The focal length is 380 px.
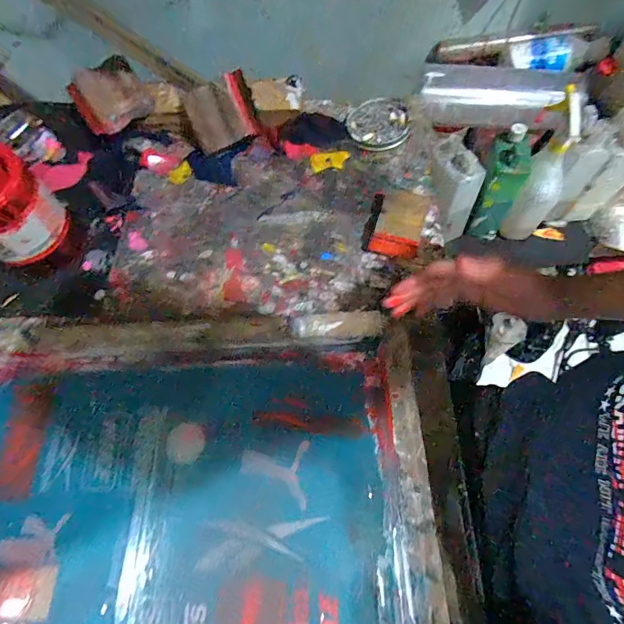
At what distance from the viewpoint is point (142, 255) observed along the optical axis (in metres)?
0.530

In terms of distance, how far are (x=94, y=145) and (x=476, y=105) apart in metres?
0.688

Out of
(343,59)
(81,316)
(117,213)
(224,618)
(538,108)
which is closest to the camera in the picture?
(224,618)

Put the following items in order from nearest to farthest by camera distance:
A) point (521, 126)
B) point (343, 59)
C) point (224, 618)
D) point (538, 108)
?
point (224, 618) < point (521, 126) < point (538, 108) < point (343, 59)

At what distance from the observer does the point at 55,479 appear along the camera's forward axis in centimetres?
41.4

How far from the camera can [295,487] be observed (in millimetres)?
404

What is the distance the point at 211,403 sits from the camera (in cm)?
43.5

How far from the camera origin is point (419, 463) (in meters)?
0.371

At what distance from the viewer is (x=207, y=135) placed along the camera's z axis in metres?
0.568

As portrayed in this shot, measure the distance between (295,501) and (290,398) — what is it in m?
0.106

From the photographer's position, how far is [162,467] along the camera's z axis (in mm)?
413

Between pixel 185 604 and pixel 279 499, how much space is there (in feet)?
0.416

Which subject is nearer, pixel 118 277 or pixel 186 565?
pixel 186 565

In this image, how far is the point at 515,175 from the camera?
0.679 meters

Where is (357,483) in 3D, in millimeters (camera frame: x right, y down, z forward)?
(48, 181, 405)

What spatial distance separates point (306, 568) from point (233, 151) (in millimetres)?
549

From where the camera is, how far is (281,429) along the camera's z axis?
424 mm

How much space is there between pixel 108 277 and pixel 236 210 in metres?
0.196

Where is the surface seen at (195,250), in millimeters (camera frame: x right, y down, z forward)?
(-161, -85, 529)

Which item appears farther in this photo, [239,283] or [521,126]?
[521,126]

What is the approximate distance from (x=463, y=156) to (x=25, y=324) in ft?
2.336

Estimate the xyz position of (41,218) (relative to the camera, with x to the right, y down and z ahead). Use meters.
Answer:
(-0.323, -0.112, 0.457)

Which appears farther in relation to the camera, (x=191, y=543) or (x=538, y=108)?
(x=538, y=108)
